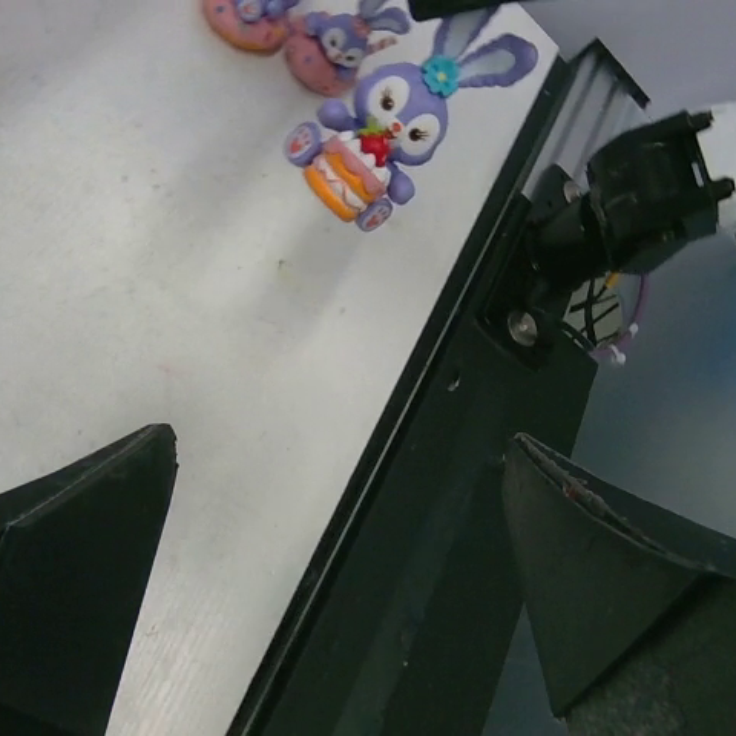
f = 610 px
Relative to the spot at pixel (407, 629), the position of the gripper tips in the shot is higher.
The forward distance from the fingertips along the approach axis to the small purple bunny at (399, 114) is 11.6 cm.
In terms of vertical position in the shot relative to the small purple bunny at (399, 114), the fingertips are further down.
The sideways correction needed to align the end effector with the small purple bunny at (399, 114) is 1.8 cm right.
